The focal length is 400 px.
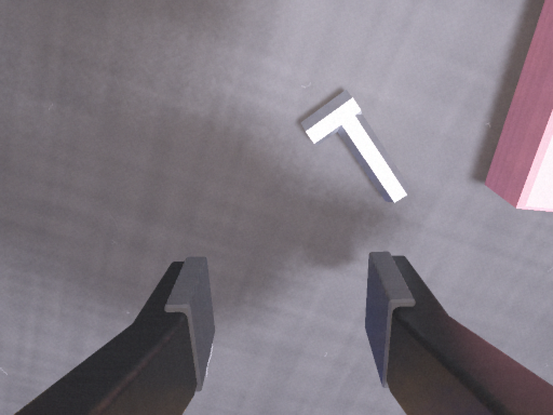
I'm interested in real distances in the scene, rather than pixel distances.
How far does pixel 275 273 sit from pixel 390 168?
5.3 cm

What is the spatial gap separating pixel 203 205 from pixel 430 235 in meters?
0.075

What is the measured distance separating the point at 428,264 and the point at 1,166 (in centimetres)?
14.0

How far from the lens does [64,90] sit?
4.47 inches

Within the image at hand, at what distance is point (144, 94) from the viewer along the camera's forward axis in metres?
0.114

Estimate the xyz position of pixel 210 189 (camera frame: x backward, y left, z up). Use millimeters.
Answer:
(-126, 21, 6)

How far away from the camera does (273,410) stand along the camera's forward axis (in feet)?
0.545

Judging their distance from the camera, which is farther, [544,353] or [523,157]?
[544,353]

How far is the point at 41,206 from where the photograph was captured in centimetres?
12.8

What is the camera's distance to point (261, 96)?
0.115 meters

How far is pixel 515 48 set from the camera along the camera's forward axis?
0.110m

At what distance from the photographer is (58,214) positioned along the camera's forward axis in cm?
12.9

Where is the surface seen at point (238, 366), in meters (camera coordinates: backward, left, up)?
(-0.156, 0.015, -0.062)

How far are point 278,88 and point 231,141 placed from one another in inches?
0.81

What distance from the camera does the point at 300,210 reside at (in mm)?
129

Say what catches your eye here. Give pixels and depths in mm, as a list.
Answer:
- hex key (358, 143): 113 mm

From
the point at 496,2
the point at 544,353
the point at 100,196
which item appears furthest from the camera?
the point at 544,353

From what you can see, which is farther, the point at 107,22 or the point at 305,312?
the point at 305,312
